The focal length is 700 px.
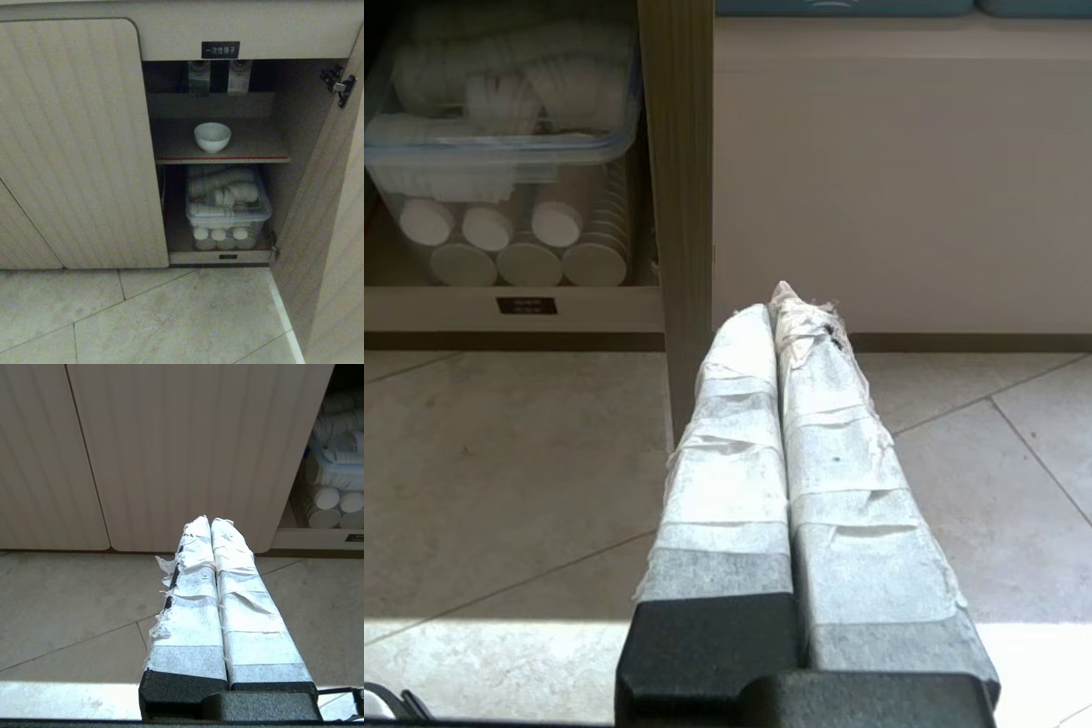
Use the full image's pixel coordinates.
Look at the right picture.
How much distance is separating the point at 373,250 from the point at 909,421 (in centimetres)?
73.6

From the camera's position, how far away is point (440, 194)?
744mm

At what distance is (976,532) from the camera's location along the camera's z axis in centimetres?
78.0

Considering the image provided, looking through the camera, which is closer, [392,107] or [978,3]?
[978,3]

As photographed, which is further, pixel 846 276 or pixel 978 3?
pixel 846 276

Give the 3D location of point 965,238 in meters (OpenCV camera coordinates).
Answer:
(0.258, -0.136, 0.757)

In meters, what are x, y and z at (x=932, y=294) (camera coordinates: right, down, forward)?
(0.243, -0.083, 0.829)

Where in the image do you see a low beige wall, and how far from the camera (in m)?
(1049,174), 0.689 m

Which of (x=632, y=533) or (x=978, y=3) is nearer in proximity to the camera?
(x=978, y=3)

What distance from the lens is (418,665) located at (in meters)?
0.682

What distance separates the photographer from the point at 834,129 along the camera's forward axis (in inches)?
25.19

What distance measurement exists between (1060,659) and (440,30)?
99.1 centimetres

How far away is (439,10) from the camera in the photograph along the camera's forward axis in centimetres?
85.2

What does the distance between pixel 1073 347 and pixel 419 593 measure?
2.797ft

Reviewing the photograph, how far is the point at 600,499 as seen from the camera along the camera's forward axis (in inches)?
31.22

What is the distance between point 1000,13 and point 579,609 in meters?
0.701

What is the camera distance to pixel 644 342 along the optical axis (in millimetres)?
912

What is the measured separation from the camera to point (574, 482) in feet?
2.644
